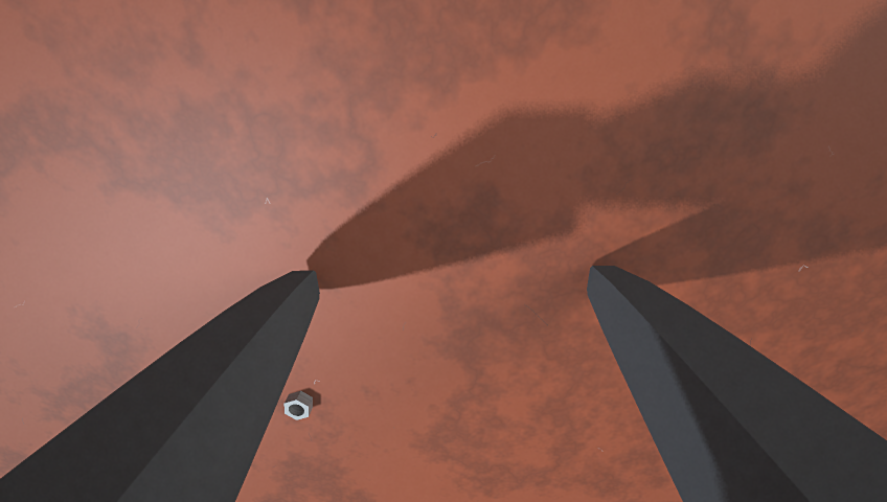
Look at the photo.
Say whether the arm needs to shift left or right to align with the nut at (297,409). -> Left.
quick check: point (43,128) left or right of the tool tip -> Left.
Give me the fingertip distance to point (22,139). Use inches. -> 5.4 inches.
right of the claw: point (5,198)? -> No.
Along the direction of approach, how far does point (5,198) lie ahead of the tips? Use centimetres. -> 0.5 centimetres.
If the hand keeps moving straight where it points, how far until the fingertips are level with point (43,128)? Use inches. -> 0.2 inches.
